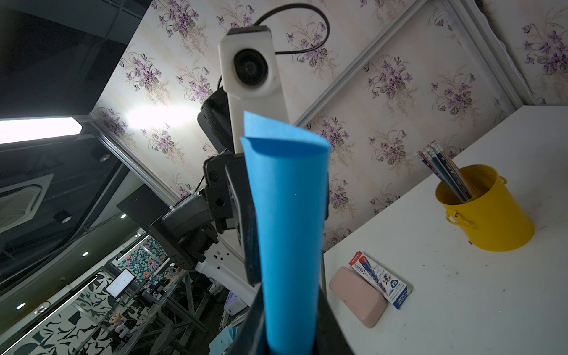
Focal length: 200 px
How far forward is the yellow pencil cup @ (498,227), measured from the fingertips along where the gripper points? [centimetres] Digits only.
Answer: 20.0
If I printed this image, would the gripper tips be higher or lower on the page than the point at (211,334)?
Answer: higher
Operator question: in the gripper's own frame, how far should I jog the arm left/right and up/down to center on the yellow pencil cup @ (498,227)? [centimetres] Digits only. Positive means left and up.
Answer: [-35.0, -13.0]
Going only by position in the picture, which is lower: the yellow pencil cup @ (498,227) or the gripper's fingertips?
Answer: the gripper's fingertips
